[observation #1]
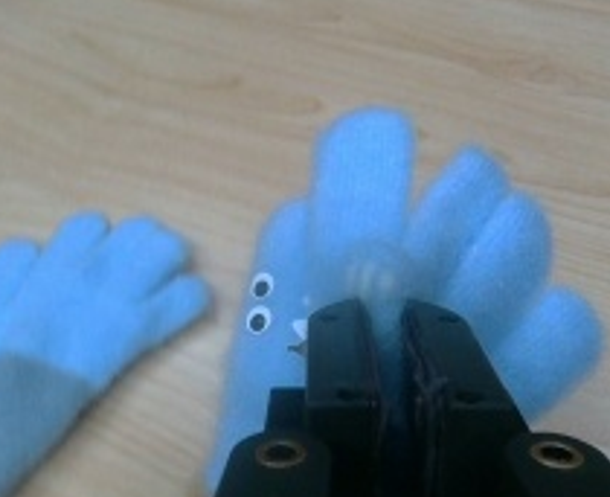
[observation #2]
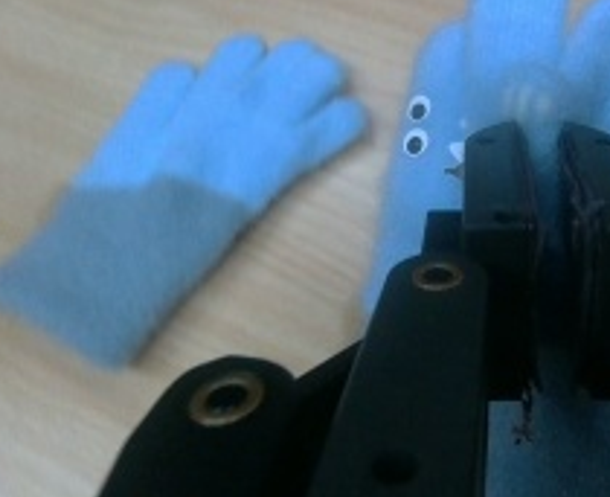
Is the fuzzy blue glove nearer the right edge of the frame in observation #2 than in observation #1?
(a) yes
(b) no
a
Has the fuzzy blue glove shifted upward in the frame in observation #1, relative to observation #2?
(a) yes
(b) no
b
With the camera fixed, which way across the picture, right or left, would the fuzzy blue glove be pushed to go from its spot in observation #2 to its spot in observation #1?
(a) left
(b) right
a
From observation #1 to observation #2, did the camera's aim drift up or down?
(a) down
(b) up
a
